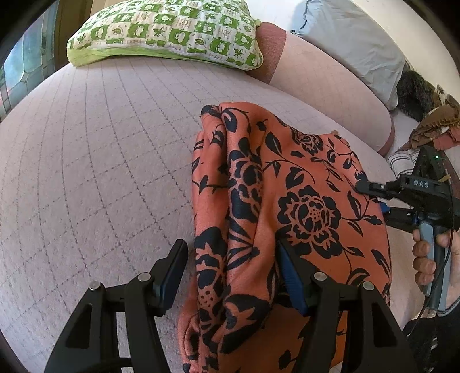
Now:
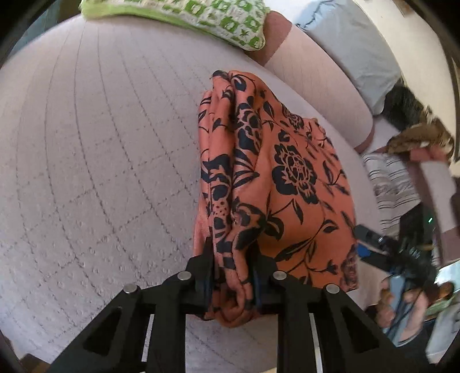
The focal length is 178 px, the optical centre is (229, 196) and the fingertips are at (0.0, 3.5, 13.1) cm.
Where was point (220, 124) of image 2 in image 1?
[208, 184]
